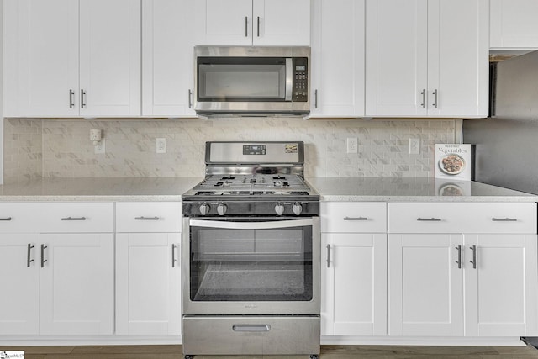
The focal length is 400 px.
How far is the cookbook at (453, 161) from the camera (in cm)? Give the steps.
Edge pixels: (434, 161), (472, 161)
Physical span ≈ 25.3 cm
Span in the image = 472 − 434 = 38 px
Depth = focal length × physical span ÷ span in the image = 400 × 25.3 ÷ 38 = 266.3 cm
